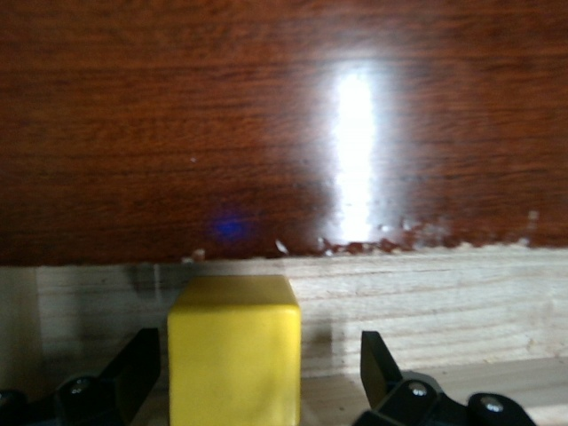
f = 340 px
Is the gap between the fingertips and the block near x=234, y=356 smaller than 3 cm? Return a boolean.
False
